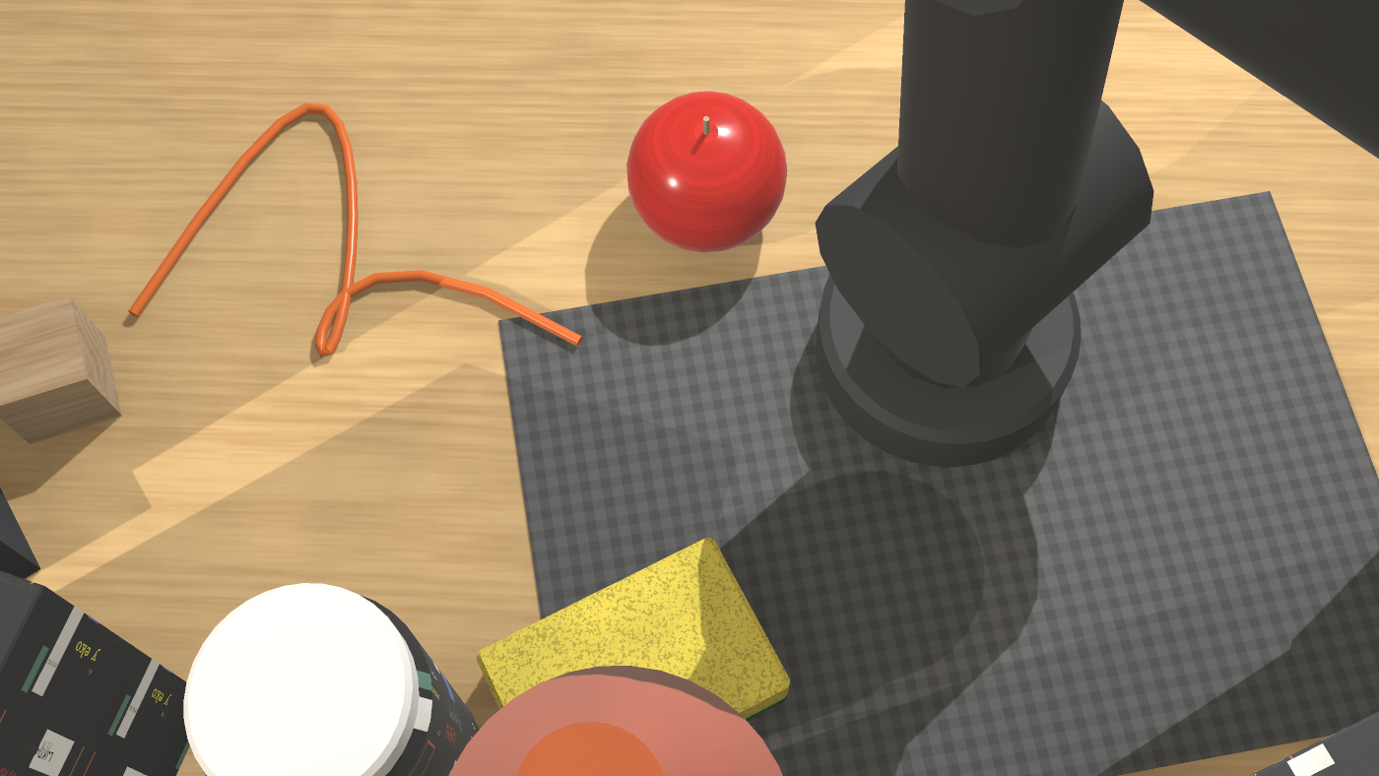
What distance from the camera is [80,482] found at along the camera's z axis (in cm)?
65.3

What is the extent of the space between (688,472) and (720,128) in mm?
145

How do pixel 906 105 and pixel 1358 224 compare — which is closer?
pixel 906 105

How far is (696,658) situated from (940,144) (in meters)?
0.223

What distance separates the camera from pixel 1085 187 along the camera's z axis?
1.737ft

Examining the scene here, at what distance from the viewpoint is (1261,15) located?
415mm

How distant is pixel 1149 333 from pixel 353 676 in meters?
0.380

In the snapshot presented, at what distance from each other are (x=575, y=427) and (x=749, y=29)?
0.722ft

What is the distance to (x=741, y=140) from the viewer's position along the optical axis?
641 mm

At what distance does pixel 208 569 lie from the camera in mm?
637

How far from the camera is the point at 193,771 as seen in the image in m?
0.605

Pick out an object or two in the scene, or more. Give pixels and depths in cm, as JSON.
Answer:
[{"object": "cube", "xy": [54, 371], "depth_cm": 62.9}]

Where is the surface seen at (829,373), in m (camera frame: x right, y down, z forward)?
(0.058, -0.006, 0.638)

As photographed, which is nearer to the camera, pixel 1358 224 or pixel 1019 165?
pixel 1019 165

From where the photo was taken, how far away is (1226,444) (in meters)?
0.650

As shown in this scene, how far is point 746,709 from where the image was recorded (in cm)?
58.4

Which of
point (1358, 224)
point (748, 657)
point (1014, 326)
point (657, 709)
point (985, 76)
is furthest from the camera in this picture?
point (1358, 224)

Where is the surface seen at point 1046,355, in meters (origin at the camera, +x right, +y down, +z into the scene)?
(0.146, -0.014, 0.630)
